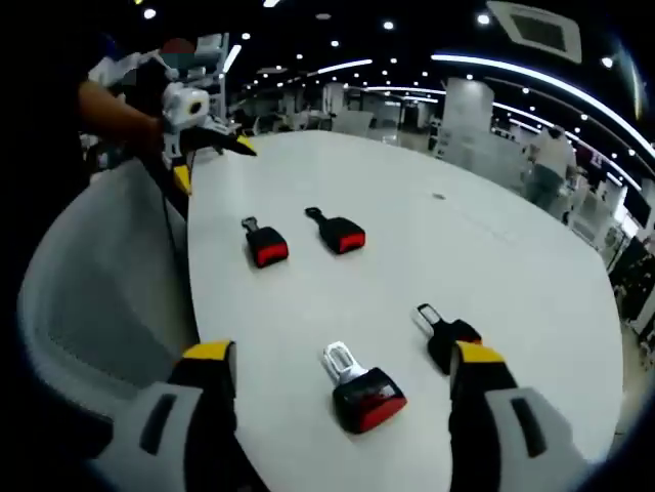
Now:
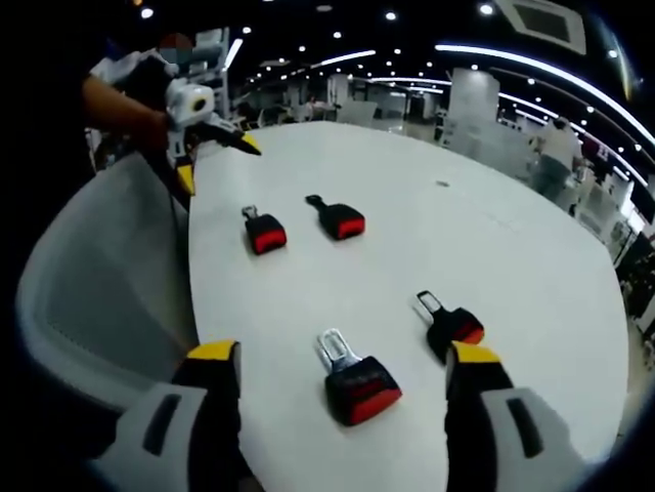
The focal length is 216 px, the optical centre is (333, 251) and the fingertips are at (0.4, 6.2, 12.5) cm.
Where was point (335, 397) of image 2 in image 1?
[343, 407]
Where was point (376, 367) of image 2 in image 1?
[382, 377]
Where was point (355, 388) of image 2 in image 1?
[363, 398]
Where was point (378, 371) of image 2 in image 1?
[384, 381]
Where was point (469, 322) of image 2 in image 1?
[467, 333]
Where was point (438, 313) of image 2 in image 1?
[438, 325]
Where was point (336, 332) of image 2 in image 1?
[341, 345]
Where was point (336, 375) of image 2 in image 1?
[343, 387]
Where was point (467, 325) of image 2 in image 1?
[465, 336]
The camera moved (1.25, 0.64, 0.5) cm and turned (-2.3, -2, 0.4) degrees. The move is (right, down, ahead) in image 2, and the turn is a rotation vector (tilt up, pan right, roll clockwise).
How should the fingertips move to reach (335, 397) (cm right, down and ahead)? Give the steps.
In image 1: (343, 407)
Lens distortion: too large to triangulate
Depth ≈ 13.6 cm
Right of the camera ≈ 0.1 cm
Down from the camera ≈ 11.0 cm
From the fingertips = (right, down, depth) - fingertips = (0.1, 11.0, 13.6) - (0.4, 6.2, 12.5) = (-0.3, 4.8, 1.1) cm
If I closed now, would that point be between the fingertips? no
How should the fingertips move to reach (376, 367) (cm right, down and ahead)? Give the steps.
In image 1: (382, 377)
Lens distortion: too large to triangulate
Depth ≈ 14.7 cm
Right of the camera ≈ 3.3 cm
Down from the camera ≈ 8.9 cm
From the fingertips = (right, down, depth) - fingertips = (3.3, 8.9, 14.7) - (0.4, 6.2, 12.5) = (2.9, 2.7, 2.2) cm
If I closed now, would that point be between the fingertips? no
